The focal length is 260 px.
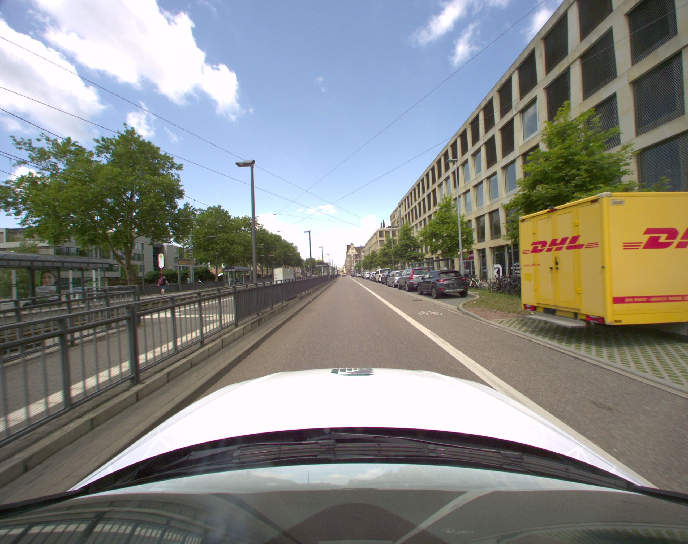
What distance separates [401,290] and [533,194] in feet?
39.0

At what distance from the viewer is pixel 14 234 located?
63.0 m

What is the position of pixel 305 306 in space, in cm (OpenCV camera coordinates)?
(-193, 157, 1150)

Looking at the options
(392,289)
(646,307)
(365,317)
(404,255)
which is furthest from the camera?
(404,255)

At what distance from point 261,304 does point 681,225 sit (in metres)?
9.39

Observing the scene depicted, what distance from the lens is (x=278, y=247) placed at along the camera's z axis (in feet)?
242

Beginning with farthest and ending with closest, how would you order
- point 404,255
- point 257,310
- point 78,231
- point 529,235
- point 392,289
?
1. point 404,255
2. point 78,231
3. point 392,289
4. point 257,310
5. point 529,235

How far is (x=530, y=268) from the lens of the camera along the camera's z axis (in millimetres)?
6292

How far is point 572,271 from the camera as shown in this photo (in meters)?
5.19

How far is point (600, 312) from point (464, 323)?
2817 mm

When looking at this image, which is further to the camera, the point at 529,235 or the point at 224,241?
the point at 224,241

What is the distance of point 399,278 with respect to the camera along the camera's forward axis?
78.9 ft

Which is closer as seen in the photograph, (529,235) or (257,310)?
(529,235)

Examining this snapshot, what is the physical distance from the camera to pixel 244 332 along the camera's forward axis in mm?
5836

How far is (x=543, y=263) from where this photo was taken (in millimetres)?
5891

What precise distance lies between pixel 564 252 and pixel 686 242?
71.0 inches

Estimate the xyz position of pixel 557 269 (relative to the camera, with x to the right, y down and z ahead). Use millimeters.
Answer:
(4500, -27, 5562)

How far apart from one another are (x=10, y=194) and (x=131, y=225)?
890 centimetres

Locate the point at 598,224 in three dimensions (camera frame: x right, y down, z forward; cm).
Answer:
(453, -83, 466)

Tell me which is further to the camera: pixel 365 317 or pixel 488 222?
pixel 488 222

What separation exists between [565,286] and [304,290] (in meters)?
12.6

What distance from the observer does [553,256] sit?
559 cm

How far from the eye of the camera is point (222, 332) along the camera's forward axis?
4.97 metres
